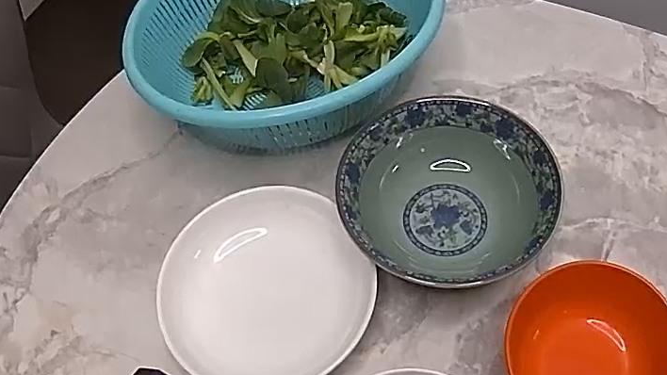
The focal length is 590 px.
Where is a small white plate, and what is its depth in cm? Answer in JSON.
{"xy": [267, 289], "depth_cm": 40.5}
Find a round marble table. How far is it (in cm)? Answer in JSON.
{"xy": [625, 99], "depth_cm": 49.0}
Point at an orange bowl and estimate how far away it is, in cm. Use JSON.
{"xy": [593, 349], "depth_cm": 36.7}
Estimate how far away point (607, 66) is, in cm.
51.0
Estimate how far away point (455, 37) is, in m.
0.526
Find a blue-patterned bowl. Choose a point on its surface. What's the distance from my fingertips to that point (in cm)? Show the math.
Where the fingertips would meet: pixel (418, 367), depth ≈ 13.1 cm
Blue-patterned bowl: pixel (450, 190), depth ≈ 43.0 cm
Forward = object depth - fingertip depth = 43.0 - 13.1 = 29.9 cm
Right of the fingertips ≈ 2.3 cm
Down from the fingertips ≈ -5.2 cm
Distance = √(forward² + right² + down²) = √(29.9² + 2.3² + (-5.2)²) = 30.4 cm
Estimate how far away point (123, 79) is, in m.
0.511
